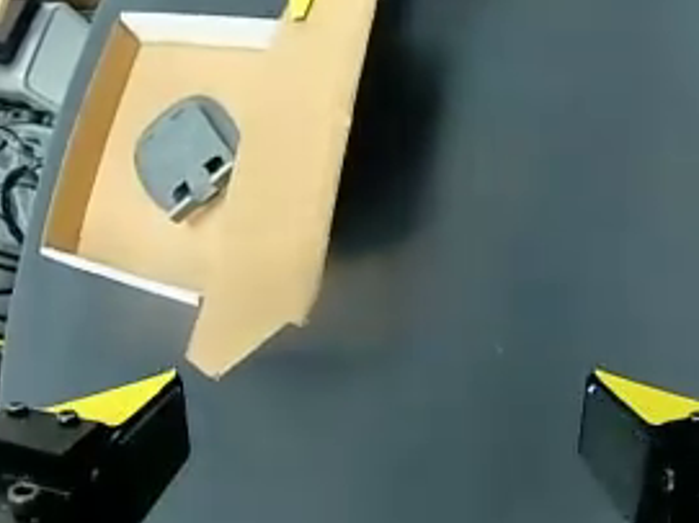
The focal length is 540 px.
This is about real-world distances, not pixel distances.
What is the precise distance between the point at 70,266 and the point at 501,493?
35.6 cm

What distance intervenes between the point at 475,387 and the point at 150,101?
1.051 feet

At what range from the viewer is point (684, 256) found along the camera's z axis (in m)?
0.32

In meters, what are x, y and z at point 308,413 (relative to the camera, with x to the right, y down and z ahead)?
(-0.028, 0.101, 0.349)

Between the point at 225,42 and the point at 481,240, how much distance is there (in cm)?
24.1

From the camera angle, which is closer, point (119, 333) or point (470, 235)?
point (470, 235)

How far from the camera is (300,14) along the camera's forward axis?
29.2 centimetres

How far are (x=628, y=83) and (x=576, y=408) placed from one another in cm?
22.9

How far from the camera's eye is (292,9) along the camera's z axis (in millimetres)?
293

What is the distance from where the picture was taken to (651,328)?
315 mm

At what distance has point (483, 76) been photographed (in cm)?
35.5

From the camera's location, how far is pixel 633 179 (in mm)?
328

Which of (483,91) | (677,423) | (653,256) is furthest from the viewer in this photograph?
(483,91)

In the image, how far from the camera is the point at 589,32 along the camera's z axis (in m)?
0.34

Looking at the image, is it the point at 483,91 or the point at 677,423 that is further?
the point at 483,91

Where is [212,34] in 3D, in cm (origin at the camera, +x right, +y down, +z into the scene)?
(-10.7, -17.0, 37.9)

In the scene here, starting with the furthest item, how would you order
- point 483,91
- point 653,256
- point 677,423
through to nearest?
point 483,91 → point 653,256 → point 677,423

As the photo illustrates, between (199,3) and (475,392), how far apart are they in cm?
36.7

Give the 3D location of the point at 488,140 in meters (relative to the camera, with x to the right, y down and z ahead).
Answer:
(0.093, -0.080, 0.349)

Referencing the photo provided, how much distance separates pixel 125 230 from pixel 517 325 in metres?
0.29

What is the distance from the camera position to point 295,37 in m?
0.29

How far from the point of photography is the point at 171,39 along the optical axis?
399 mm
